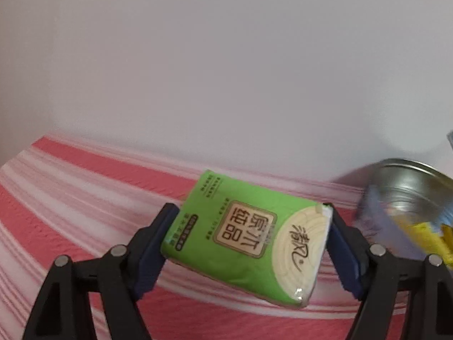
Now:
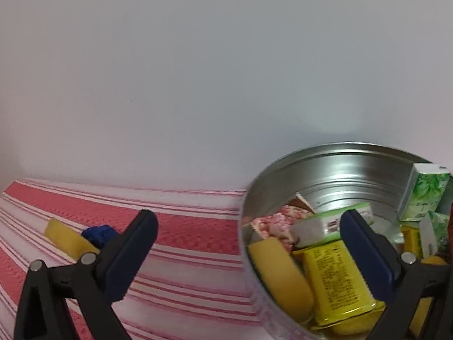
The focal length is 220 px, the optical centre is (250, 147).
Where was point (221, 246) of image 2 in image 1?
hidden
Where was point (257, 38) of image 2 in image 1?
[375, 68]
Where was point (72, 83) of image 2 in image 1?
[183, 46]
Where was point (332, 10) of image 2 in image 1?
[422, 64]
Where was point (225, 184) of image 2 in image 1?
[312, 176]
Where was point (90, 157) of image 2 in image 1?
[175, 127]
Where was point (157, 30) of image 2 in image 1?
[303, 32]
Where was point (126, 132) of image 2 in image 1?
[237, 111]
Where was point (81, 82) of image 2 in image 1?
[196, 48]
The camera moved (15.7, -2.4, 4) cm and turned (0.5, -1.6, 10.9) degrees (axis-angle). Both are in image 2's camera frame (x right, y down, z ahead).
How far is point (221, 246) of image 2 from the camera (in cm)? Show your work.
Match in image 1: hidden, so can't triangulate
Estimated depth ~ 21.5 cm
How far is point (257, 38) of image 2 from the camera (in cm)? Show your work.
Match in image 1: (375, 68)
Lens distortion: too large to triangulate
Estimated depth ~ 22.6 cm
